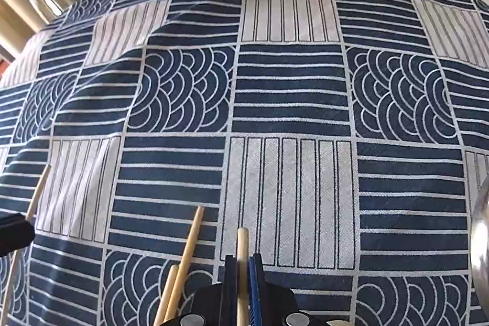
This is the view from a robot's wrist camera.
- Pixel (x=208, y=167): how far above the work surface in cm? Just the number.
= 0.0
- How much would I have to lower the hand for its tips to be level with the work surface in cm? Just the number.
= 2.3
